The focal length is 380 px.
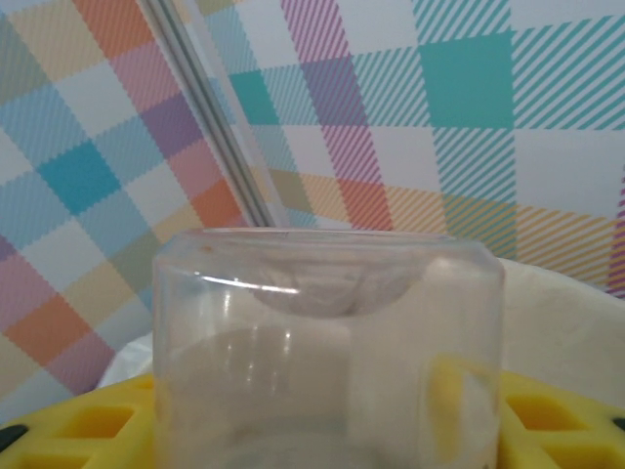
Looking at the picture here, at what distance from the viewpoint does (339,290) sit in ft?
0.198

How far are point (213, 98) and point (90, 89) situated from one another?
195 millimetres

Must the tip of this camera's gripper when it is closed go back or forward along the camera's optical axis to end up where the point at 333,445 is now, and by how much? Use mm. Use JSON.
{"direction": "back", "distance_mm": 36}

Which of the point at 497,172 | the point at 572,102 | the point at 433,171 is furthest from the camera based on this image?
the point at 433,171

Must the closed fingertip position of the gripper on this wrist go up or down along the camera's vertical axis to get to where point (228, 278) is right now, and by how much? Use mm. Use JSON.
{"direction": "up", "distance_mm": 28}

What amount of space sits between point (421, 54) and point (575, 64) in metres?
0.135

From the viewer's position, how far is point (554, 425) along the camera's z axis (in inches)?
2.46

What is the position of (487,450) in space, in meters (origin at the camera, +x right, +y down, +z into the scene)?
(0.026, 0.031, 0.054)

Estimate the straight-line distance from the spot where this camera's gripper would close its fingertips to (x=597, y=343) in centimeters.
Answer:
13.4

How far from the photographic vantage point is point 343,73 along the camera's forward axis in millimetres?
461

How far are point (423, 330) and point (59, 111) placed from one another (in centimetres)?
64.9

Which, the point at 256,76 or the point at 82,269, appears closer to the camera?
the point at 256,76

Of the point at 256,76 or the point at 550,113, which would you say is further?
the point at 256,76

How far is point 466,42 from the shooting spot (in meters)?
0.346

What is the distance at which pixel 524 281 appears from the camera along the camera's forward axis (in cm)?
17.0

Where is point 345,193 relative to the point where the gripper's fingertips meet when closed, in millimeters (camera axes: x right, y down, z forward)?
(57, -101, 509)

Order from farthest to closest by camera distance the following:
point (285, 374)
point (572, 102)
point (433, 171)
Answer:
point (433, 171), point (572, 102), point (285, 374)

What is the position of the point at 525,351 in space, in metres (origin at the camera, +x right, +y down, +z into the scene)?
(0.109, 0.058, 0.190)

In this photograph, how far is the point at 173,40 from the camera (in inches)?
24.43

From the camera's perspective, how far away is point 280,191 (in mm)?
730

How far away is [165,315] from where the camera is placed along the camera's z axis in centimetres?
6.4

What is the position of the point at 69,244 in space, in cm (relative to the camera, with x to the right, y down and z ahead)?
(-37.3, 1.4, 59.6)

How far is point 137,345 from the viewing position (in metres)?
0.206

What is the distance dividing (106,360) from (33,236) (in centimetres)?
25.2

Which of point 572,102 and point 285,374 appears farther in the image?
point 572,102

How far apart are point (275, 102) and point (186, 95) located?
194 millimetres

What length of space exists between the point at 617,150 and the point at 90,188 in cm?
66.4
